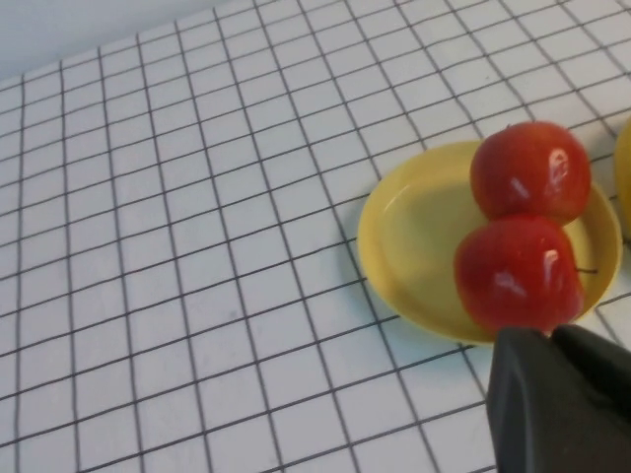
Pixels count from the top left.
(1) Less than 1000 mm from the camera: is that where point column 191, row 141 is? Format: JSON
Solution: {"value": true}
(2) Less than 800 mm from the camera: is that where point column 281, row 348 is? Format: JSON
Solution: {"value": true}
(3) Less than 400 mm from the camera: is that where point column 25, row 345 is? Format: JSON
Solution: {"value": false}
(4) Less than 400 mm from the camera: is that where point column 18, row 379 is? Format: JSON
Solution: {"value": false}
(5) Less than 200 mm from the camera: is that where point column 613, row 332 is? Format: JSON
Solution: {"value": false}
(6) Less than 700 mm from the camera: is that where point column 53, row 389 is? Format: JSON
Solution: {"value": true}
